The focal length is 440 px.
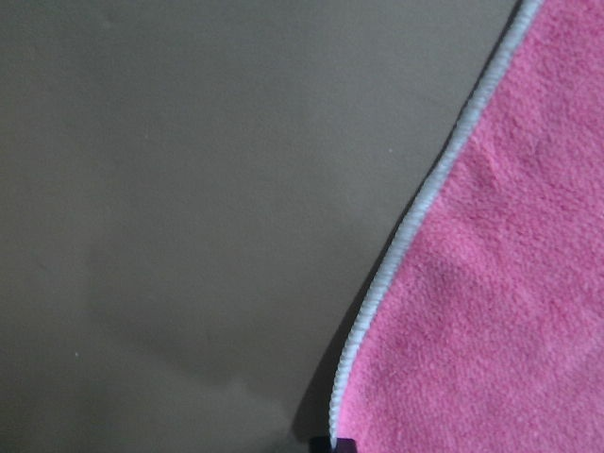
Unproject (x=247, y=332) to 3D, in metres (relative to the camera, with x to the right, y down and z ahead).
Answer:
(-0.021, 0.040, 0.171)

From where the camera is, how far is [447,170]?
16.0cm

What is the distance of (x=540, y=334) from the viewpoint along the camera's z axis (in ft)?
0.52

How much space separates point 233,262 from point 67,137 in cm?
8.0

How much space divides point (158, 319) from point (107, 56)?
103 mm

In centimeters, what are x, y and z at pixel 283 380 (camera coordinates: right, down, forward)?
(-0.7, 5.9, 17.1)

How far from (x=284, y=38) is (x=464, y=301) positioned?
0.12m

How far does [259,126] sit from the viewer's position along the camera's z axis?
0.543ft

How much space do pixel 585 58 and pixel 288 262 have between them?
12.9 centimetres

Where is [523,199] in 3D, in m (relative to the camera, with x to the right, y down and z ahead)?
(0.079, -0.011, 0.158)

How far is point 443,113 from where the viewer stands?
0.16 metres

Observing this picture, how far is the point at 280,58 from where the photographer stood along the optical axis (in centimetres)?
16.3

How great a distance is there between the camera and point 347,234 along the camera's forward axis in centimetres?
16.6

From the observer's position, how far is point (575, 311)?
15.9cm

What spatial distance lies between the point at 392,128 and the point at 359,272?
0.06 meters

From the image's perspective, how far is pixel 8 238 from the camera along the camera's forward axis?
0.567 feet

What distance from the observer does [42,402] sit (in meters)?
0.18

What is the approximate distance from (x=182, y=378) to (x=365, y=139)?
117mm
